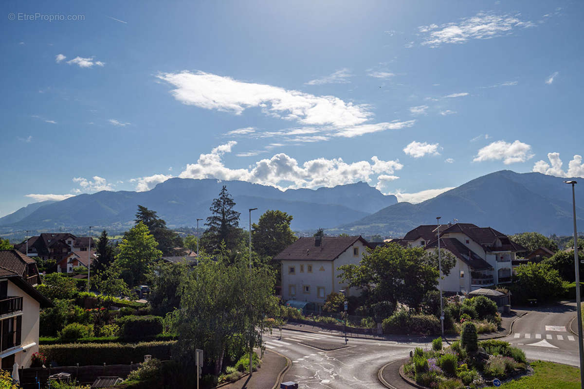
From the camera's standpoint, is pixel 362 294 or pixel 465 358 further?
pixel 362 294

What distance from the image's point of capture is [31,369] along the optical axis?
25.4 meters

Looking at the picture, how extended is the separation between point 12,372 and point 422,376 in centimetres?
2536

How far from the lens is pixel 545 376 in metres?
23.6

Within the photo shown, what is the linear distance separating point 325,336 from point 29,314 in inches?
1012

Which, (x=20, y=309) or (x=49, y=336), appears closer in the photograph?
(x=20, y=309)

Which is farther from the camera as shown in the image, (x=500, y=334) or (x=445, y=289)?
(x=445, y=289)

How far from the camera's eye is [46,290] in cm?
4288

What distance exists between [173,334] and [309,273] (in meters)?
30.1

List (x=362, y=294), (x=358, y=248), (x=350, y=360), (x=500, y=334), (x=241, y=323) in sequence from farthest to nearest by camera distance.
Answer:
(x=358, y=248) > (x=362, y=294) > (x=500, y=334) > (x=350, y=360) > (x=241, y=323)

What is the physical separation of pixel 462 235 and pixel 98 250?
2635 inches

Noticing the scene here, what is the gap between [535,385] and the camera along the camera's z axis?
71.8 ft

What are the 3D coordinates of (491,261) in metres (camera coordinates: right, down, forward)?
(32.17, 10.88, 63.72)

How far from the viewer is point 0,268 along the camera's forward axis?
2555 cm

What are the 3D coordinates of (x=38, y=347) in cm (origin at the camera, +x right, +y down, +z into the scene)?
(-1834, 1112, 2858)

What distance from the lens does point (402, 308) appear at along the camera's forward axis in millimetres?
43844

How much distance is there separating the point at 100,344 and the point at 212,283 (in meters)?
11.6

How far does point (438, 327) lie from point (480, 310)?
7446 mm

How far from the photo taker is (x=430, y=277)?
4388cm

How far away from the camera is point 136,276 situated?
2778 inches

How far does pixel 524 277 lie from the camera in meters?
55.4

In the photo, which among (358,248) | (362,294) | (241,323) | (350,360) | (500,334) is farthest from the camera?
(358,248)

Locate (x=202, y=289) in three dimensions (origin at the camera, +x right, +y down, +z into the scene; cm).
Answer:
(-561, 594, 2478)
